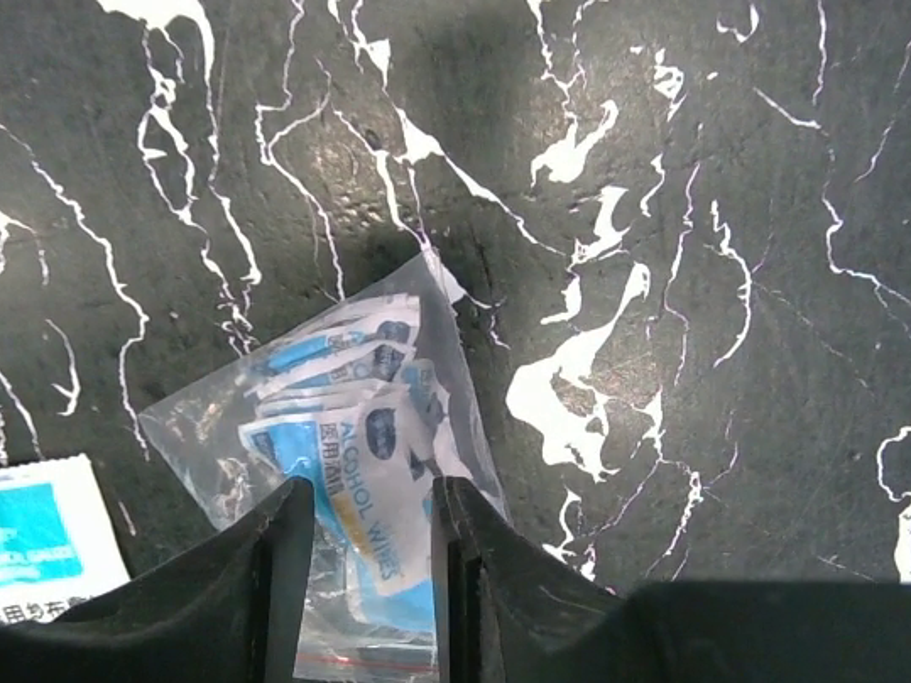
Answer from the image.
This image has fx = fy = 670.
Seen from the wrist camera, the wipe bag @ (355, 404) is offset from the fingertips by 0.003 m left.
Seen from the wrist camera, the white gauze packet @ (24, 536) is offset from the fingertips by 0.107 m left.
